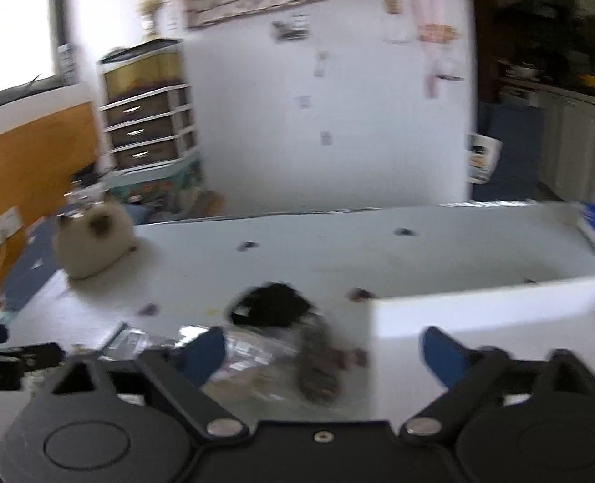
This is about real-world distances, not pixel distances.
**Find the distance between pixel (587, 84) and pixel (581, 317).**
213.7cm

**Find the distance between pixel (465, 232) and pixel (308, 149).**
96.3cm

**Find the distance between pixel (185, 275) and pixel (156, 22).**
116.2cm

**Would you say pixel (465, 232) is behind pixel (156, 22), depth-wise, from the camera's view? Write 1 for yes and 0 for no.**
0

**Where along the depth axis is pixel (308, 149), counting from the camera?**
136.8cm

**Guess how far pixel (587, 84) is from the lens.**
137.5cm

